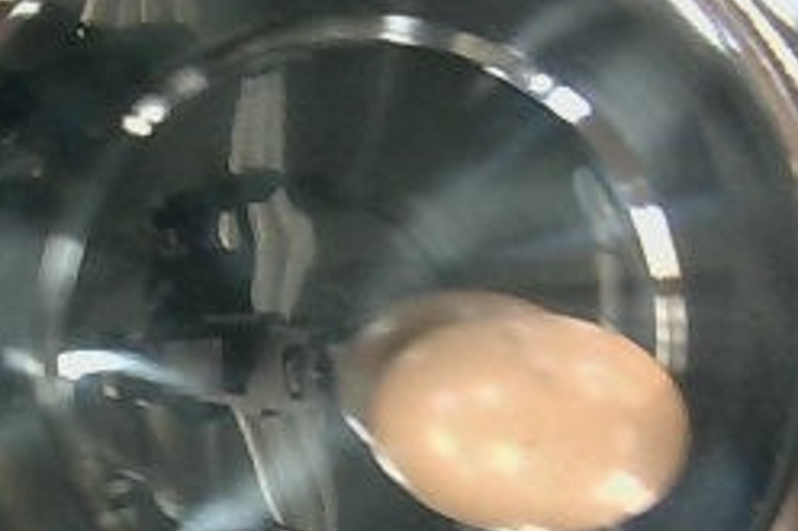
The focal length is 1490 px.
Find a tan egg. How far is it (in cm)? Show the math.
Location: (522, 416)
Edges: (378, 376), (679, 471)
Size in pixels = sqrt((679 - 378)^2 + (471 - 376)^2) = 316 px
Physical size: about 5.8 cm
Depth = focal length * physical size / size in pixels = 1490 * 5.8 / 316 = 27.3 cm
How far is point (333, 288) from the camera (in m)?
0.301
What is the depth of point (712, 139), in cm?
28.4
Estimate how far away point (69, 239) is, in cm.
29.4
